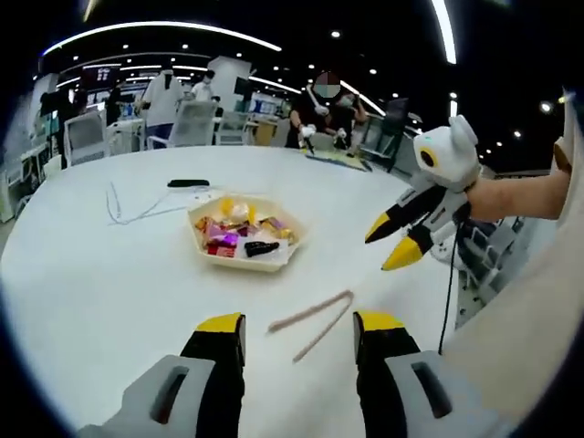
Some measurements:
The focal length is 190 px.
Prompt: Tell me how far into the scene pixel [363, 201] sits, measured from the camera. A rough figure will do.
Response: Approx. 71 cm.

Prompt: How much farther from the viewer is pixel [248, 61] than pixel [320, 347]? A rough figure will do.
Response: Approx. 367 cm.

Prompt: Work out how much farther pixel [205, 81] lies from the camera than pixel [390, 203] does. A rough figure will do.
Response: Approx. 193 cm.

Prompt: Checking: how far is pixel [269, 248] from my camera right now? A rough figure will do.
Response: Approx. 28 cm.

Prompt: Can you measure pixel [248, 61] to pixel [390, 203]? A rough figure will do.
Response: Approx. 568 cm.

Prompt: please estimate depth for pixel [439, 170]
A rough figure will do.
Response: Approx. 17 cm.

